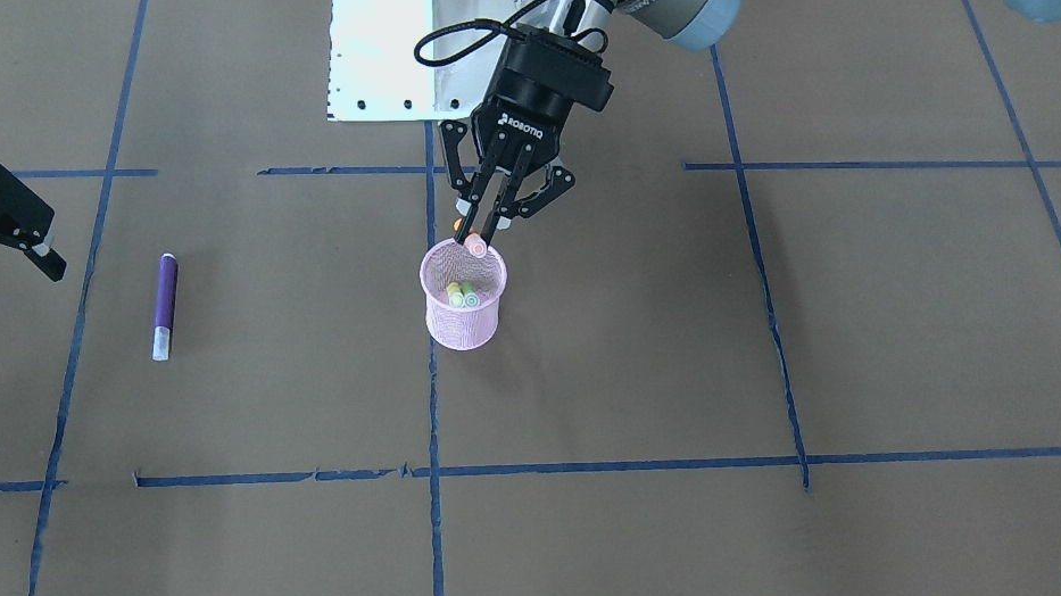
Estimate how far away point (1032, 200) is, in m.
1.01
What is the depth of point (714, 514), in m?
0.83
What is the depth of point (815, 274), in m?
0.96
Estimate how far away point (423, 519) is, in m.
0.81
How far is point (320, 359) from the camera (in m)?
0.88
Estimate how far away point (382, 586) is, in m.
0.78
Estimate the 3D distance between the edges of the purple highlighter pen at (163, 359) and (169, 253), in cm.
12.9
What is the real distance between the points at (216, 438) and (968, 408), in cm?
83.5
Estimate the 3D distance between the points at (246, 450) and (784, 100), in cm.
83.7
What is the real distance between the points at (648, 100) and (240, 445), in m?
0.69
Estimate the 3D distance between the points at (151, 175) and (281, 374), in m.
0.32
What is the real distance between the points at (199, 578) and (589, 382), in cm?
45.7
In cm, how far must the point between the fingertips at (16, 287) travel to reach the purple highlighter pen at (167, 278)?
24.2
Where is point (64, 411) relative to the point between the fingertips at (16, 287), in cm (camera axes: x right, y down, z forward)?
-5.3, 11.3, 17.3
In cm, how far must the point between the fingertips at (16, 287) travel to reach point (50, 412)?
21.8
